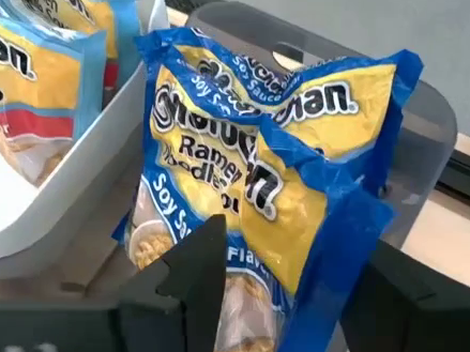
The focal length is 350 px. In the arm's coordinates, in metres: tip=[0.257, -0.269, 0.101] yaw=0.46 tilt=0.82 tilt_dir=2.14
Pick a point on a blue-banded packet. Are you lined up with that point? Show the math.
Blue-banded packet: pixel (28, 65)
Where the gripper would land, going straight down: (277, 229)
Gap right in the image ≈ -0.112 m
Gap up in the image ≈ 0.081 m
Image right, in the arm's axes = (cos(yaw), sin(yaw)) = (cos(0.46), sin(0.46)) = (0.896, 0.444)
Image up, in the arm's axes = (-sin(yaw), cos(yaw)) = (-0.444, 0.896)
Move = gap right × image right + gap up × image up = -0.112 × (0.896, 0.444) + 0.081 × (-0.444, 0.896) = (-0.136, 0.023) m
Target = tip + move = (0.257, -0.269) + (-0.136, 0.023) = (0.121, -0.246) m
Distance to move = √((-0.136)² + 0.023²) = 0.138 m
Lined up (within 0.02 m)? 0.138 ≥ 0.02, so no
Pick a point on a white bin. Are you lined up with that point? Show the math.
White bin: pixel (80, 181)
Where the gripper would land, going straight down: (277, 229)
Gap right in the image ≈ -0.113 m
Gap up in the image ≈ 0.049 m
Image right, in the arm's axes = (cos(yaw), sin(yaw)) = (cos(0.46), sin(0.46)) = (0.896, 0.444)
Image up, in the arm's axes = (-sin(yaw), cos(yaw)) = (-0.444, 0.896)
Move = gap right × image right + gap up × image up = -0.113 × (0.896, 0.444) + 0.049 × (-0.444, 0.896) = (-0.123, -0.006) m
Target = tip + move = (0.257, -0.269) + (-0.123, -0.006) = (0.134, -0.275) m
Distance to move = √((-0.123)² + (-0.006)²) = 0.123 m
Lined up (within 0.02 m)? 0.123 ≥ 0.02, so no
